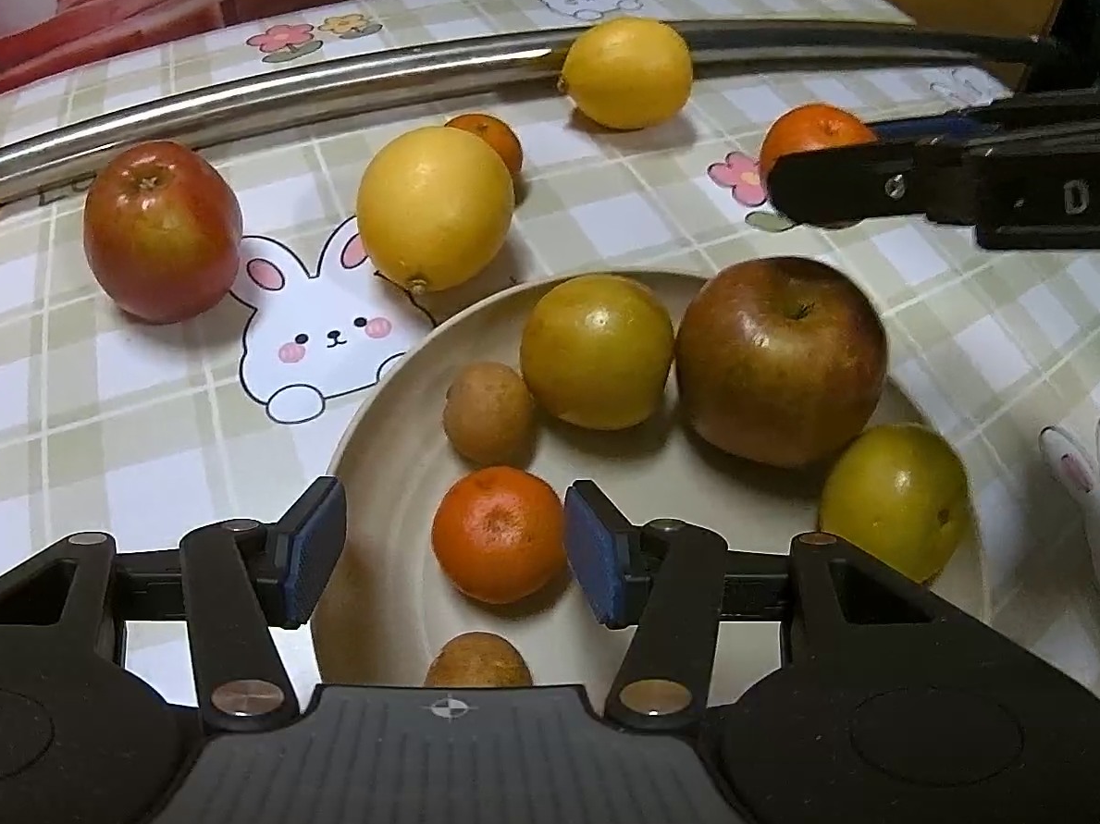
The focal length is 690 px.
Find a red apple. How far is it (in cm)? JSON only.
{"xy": [163, 221], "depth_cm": 21.2}
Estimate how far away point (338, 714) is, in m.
0.059
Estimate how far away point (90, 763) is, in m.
0.046
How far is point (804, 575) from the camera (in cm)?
8.1
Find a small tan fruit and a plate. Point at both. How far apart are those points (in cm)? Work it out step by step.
Small tan fruit: pixel (487, 409), depth ~ 19.4 cm
Plate: pixel (389, 609), depth ~ 17.4 cm
Offset across the image ~ 5.9 cm
Depth offset = 19.4 - 17.4 = 2.0 cm
Distance = sqrt(offset across the image**2 + depth offset**2) = sqrt(5.9**2 + 2.0**2) = 6.2 cm
